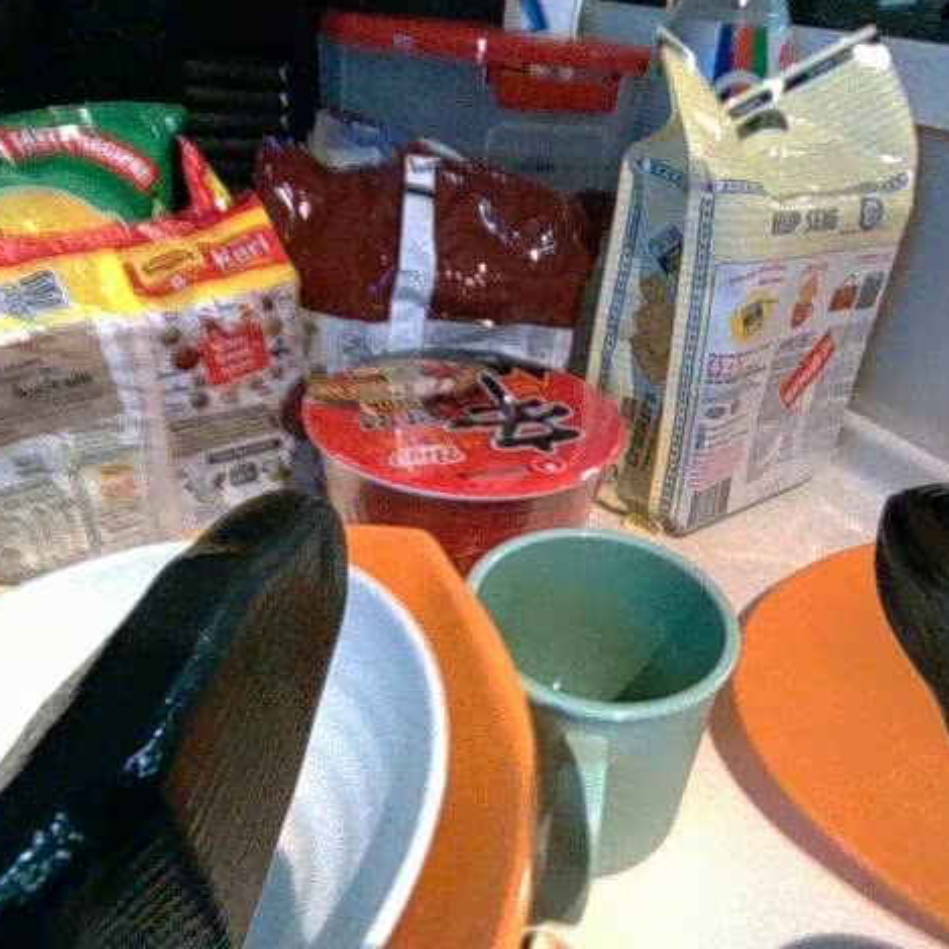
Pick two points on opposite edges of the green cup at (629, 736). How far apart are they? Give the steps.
Real size ≈ 10.6 cm
Endpoints: (589, 530), (653, 853)
Size in the image = √((653 − 589)² + (853 − 530)²) = 329 px
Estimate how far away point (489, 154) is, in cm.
44.2
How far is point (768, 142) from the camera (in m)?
0.383
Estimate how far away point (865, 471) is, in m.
0.493
